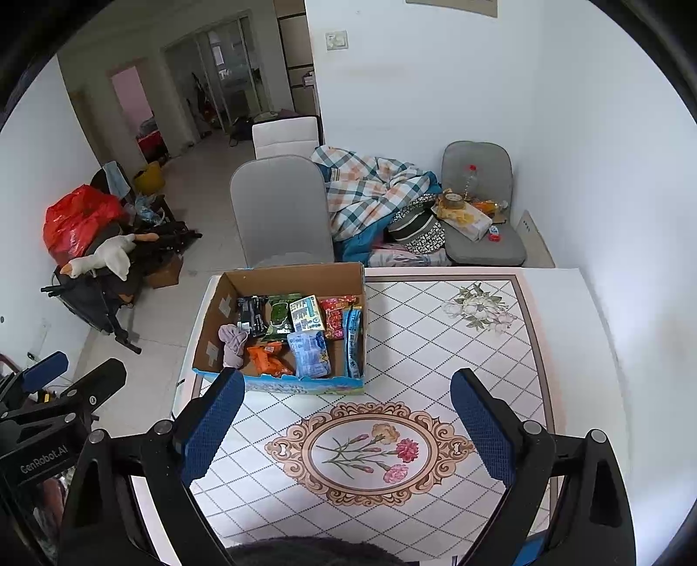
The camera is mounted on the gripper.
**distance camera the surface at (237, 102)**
3.21 m.

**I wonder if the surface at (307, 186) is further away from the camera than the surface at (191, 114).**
No.

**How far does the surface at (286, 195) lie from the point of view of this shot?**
0.94 m.

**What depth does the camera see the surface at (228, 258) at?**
1.82 m.

